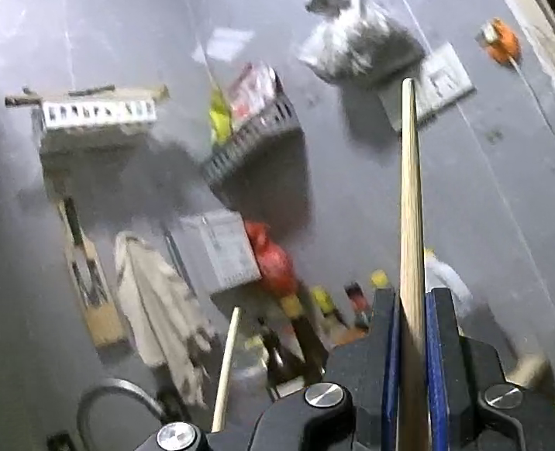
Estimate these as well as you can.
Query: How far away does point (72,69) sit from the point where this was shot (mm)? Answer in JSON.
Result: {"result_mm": 995}
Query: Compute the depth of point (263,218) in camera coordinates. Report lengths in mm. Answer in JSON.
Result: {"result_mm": 1160}
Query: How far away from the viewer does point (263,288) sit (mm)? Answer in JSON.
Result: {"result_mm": 1072}
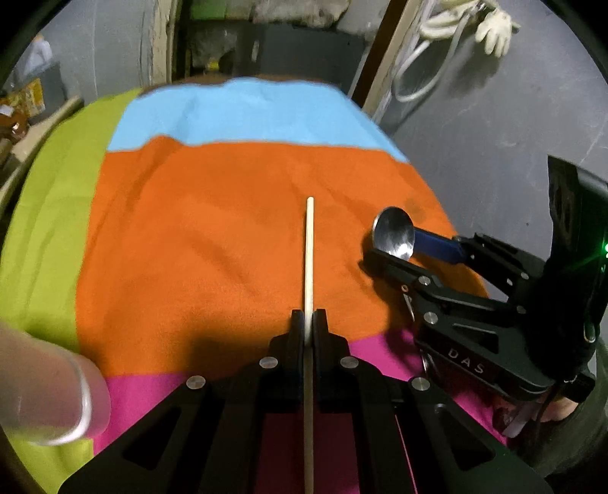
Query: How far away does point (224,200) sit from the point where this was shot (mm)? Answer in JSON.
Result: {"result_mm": 162}
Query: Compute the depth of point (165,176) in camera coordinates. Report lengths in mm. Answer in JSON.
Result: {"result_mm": 155}
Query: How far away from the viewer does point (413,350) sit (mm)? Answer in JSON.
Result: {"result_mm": 137}
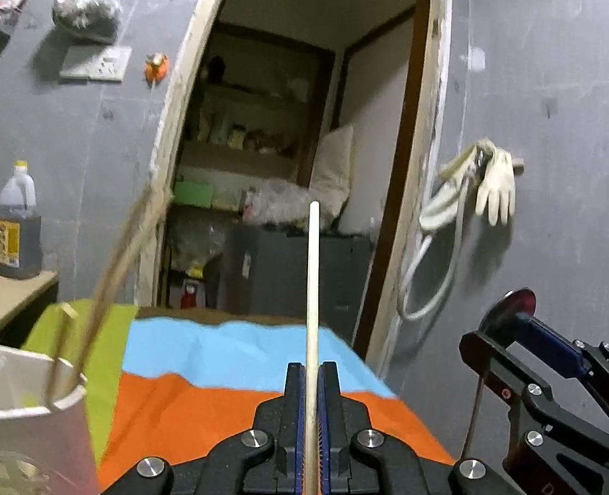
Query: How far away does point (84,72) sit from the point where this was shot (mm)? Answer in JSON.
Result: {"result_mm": 580}
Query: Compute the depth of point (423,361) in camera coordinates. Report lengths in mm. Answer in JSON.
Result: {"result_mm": 982}
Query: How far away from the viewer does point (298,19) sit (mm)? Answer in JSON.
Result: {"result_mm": 1815}
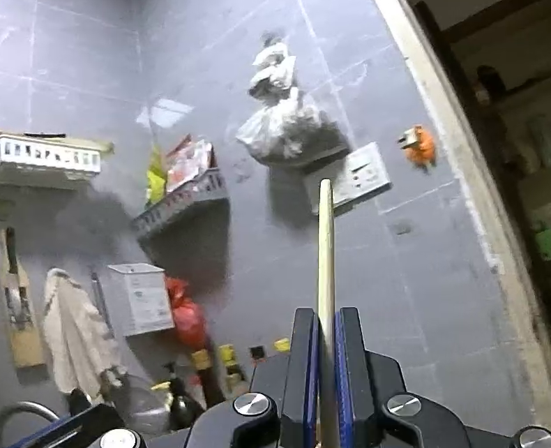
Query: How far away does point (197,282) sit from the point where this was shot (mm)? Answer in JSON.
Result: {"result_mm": 1083}
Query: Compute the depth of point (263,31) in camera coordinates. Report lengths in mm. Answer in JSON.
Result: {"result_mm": 965}
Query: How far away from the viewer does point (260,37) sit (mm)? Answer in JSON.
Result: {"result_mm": 971}
